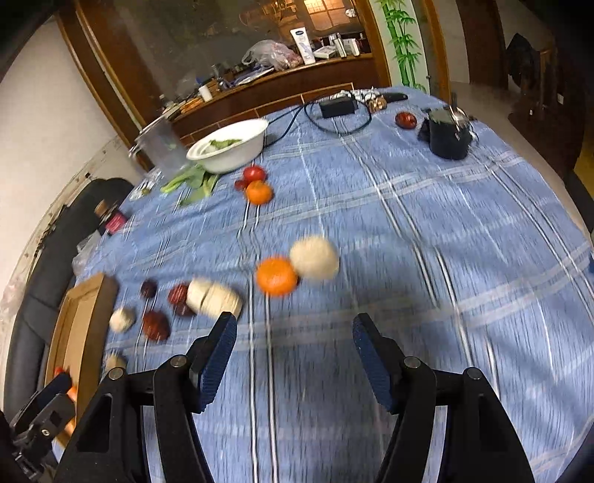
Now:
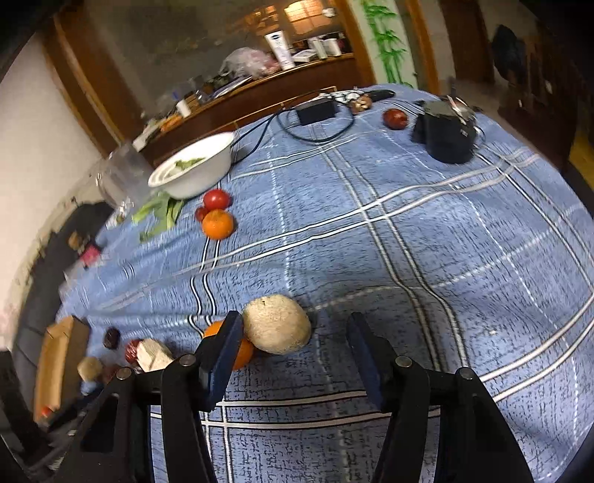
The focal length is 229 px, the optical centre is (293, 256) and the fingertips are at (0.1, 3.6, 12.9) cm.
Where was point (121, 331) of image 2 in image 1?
[160, 281]
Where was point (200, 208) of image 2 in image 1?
[239, 181]
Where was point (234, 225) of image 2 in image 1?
[272, 194]
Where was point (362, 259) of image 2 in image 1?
[376, 221]
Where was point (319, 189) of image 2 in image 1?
[343, 170]
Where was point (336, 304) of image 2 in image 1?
[359, 249]
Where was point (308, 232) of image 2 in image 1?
[335, 200]
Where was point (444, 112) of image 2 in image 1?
[444, 119]
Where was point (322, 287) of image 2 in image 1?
[348, 237]
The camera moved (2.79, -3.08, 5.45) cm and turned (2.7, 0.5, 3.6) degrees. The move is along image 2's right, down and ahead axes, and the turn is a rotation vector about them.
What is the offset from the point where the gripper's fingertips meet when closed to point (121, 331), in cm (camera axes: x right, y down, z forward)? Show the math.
Match in image 1: (160, 281)
Lens distortion: too large to triangulate
Depth by eye ≈ 20.1 cm
Right of the camera ≈ -20.2 cm
Down from the camera ≈ 8.8 cm
Offset = (right, down, depth) - fingertips = (-20.2, 8.8, 20.1) - (0.1, 3.6, 12.9) = (-20.3, 5.2, 7.2) cm
Would closing now pinch that exact spot? no
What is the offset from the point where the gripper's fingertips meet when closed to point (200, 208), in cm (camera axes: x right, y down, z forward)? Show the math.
Match in image 1: (239, 181)
Lens distortion: too large to triangulate
Depth by eye ≈ 26.0 cm
Right of the camera ≈ -11.4 cm
Down from the camera ≈ -5.8 cm
Offset = (right, down, depth) - fingertips = (-11.4, -5.8, 26.0) - (0.1, 3.6, 12.9) = (-11.5, -9.4, 13.1) cm
Would closing now pinch that exact spot? no
